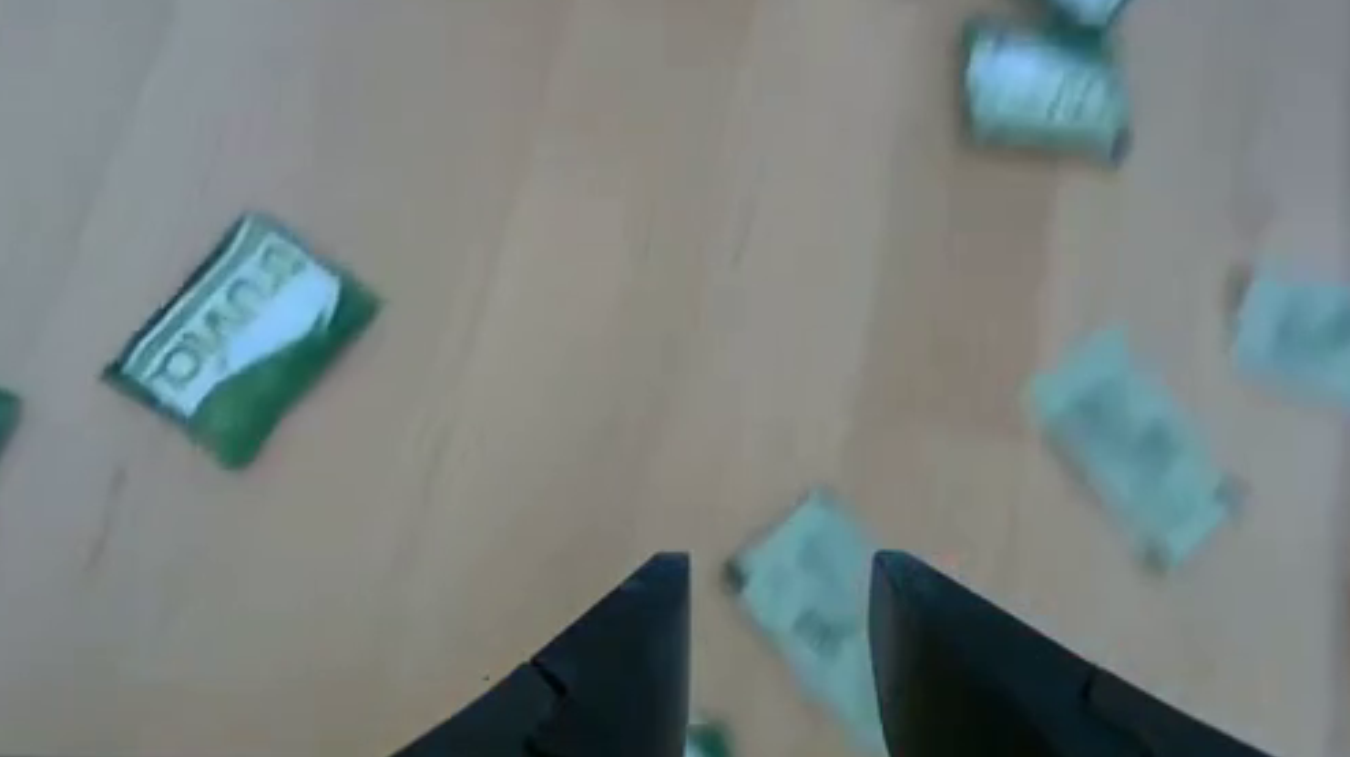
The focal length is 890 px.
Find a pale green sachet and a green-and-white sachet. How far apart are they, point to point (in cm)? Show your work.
Pale green sachet: pixel (1116, 427), depth ≈ 23.6 cm
Green-and-white sachet: pixel (271, 310), depth ≈ 20.6 cm
Difference in the image plane ≈ 21.4 cm
Depth difference = 23.6 - 20.6 = 3.0 cm
Total distance = √(difference in the image plane² + depth difference²) = √(21.4² + 3.0²) = 21.6 cm
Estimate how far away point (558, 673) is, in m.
0.072
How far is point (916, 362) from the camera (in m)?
0.231
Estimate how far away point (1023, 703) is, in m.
0.067
